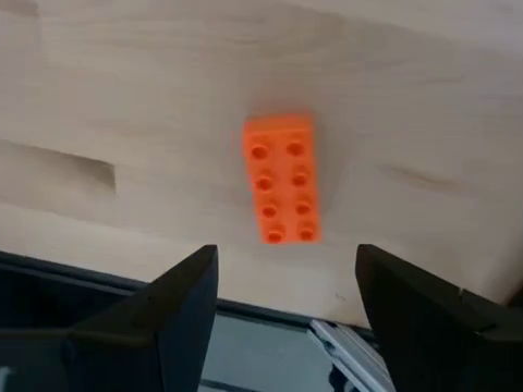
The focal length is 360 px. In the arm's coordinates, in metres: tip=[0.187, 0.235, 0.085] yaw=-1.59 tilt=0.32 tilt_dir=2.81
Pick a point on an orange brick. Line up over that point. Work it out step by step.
Orange brick: pixel (282, 179)
Spot straight below the gripper: (290, 156)
Gap right in the image ≈ -0.003 m
Gap up in the image ≈ -0.011 m
Image right, in the arm's axes = (cos(yaw), sin(yaw)) = (cos(-1.59), sin(-1.59)) = (-0.019, -1.000)
Image up, in the arm's axes = (-sin(yaw), cos(yaw)) = (1.000, -0.019)
Move = gap right × image right + gap up × image up = -0.003 × (-0.019, -1.000) + (-0.011) × (1.000, -0.019) = (-0.011, 0.003) m
Goal = tip + move = (0.187, 0.235) + (-0.011, 0.003) = (0.176, 0.238) m
Distance to move = √((-0.011)² + 0.003²) = 0.011 m
Lined up to begin with (within 0.02 m)? 0.011 < 0.02, so yes
